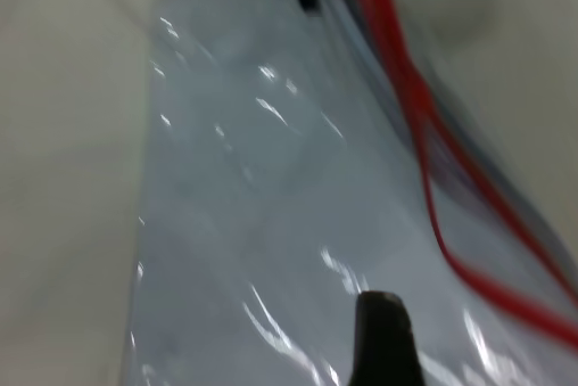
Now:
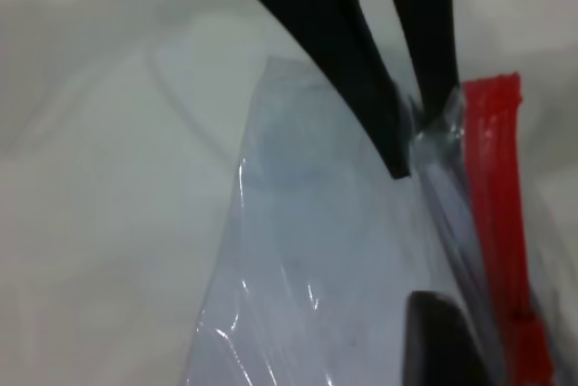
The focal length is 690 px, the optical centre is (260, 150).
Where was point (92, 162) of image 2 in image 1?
[44, 98]
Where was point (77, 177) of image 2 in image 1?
[29, 111]
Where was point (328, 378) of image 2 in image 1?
[263, 301]
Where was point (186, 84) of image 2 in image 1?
[138, 28]
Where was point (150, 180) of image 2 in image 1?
[102, 118]
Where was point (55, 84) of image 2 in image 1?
[5, 19]
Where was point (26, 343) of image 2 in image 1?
out of view
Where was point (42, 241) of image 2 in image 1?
out of view
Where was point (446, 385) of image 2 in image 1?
on the gripper
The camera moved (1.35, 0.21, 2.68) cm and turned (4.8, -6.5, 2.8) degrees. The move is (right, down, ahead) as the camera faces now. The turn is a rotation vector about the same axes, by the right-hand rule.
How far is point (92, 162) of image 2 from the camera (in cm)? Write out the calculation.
In image 1: (44, 98)
Lens distortion: small
Corrected for the turn = (44, 98) rotated by (-4.8, 6.5, -2.8) degrees = (127, 165)
Disparity in x = 127 - 92 = 35 px
Pixels from centre = 127 - 260 = -133 px
Depth = (focal length * move right - pixels from centre * move ahead) / disparity = (690 * 1.35 - (-133) * 2.68) / 35 = (931.5 - (-356.44)) / 35 = 1287.94 / 35 = 36.8 cm
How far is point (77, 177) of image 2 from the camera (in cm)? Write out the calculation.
In image 1: (29, 111)
Lens distortion: small
Corrected for the turn = (29, 111) rotated by (-4.8, 6.5, -2.8) degrees = (113, 178)
Disparity in x = 113 - 77 = 36 px
Pixels from centre = 113 - 260 = -147 px
Depth = (focal length * move right - pixels from centre * move ahead) / disparity = (690 * 1.35 - (-147) * 2.68) / 36 = (931.5 - (-393.96)) / 36 = 1325.46 / 36 = 36.8 cm
